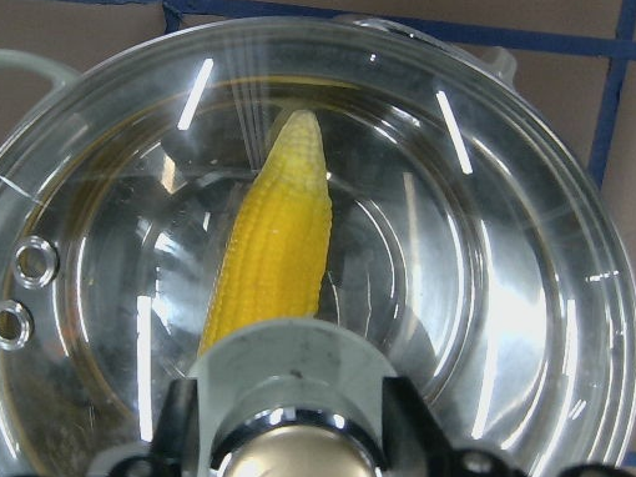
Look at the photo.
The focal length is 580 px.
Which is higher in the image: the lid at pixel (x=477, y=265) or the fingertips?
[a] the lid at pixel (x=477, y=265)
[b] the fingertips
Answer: [a]
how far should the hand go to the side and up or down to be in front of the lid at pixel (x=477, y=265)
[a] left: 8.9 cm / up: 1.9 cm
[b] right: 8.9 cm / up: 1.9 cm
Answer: [b]
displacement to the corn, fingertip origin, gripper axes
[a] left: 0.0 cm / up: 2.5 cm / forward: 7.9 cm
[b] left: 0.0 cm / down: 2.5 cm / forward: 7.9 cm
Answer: [a]
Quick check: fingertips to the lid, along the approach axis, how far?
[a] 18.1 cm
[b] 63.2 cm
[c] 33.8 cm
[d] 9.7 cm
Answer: [d]
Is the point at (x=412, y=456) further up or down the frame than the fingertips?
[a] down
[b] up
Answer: [a]
